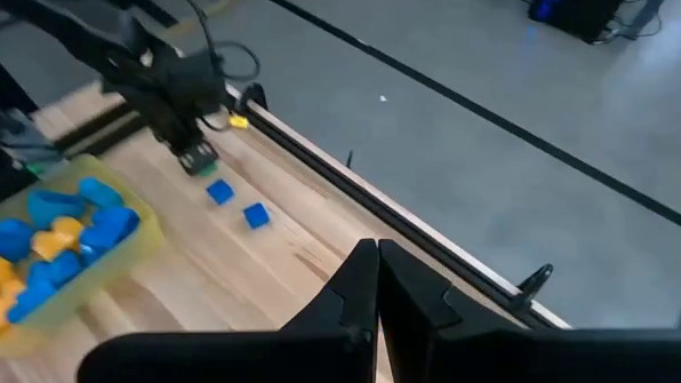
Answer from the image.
**Question:** what is distance of the surface at column 243, row 279 to the camera
I need it in feet. Tell me briefly.
**Answer:** Roughly 1.8 feet.

**Question:** From the camera, how far is the surface at column 263, row 6 (feet)? Tell me briefly.
**Answer:** Depth: 8.6 feet.

**Question:** I'd like the distance from the camera to the surface at column 368, row 60. I need it in feet. Tell me briefly.
**Answer:** Depth: 7.6 feet.

**Question:** What's the distance from my viewpoint to the surface at column 609, row 10 (feet)? Tell me briefly.
**Answer:** About 7.6 feet.

**Question:** I want to know how far the surface at column 623, row 97 is from the camera. I need it in feet. Tell me briefly.
**Answer:** The camera is 7.1 feet from the surface at column 623, row 97.

